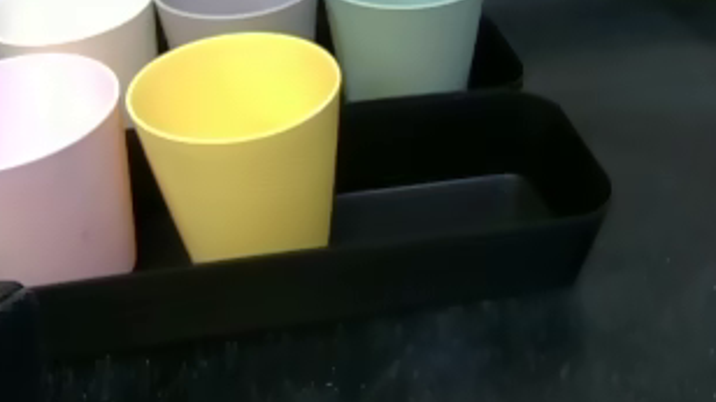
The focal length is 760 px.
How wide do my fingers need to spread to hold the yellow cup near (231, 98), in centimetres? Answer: It measures about 6.4 centimetres.
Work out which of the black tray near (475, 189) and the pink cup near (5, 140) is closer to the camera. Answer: The pink cup is closer to the camera.
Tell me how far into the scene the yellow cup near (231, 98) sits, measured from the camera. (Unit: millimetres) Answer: I'd estimate 296 millimetres.
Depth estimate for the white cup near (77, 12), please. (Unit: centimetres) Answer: Close to 35.0 centimetres.
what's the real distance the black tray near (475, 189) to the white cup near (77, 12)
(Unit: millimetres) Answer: ~200 millimetres
